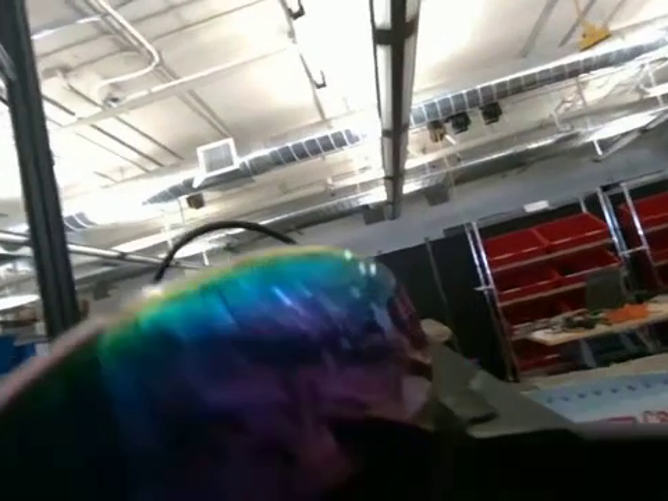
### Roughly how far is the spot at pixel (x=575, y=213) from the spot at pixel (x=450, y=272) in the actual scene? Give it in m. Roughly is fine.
1.20m

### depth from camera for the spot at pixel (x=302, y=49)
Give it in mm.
3140mm

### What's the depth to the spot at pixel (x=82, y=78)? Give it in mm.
2920mm

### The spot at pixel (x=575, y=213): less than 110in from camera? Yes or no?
no

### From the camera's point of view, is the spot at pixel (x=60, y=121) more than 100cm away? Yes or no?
yes

